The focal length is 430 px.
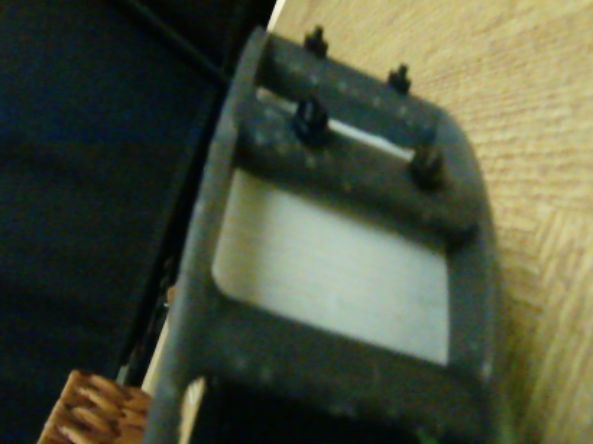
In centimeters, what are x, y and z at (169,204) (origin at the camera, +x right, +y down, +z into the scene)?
(-24.3, -3.1, 78.6)

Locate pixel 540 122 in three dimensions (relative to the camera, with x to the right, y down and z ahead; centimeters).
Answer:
(4.7, -2.0, 9.0)

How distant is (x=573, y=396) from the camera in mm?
66

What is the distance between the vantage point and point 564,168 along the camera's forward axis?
0.08m

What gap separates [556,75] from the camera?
3.56 inches

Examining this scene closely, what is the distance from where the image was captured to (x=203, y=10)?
73.3 cm

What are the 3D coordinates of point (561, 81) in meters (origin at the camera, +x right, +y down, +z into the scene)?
(0.051, -0.027, 0.089)

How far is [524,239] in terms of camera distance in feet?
0.27

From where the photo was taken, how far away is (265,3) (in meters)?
0.74

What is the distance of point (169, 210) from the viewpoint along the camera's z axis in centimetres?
78.5

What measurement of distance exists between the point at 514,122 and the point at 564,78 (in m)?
0.01

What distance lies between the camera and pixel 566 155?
0.08 m

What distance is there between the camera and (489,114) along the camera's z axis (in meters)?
0.10

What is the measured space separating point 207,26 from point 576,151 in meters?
0.77
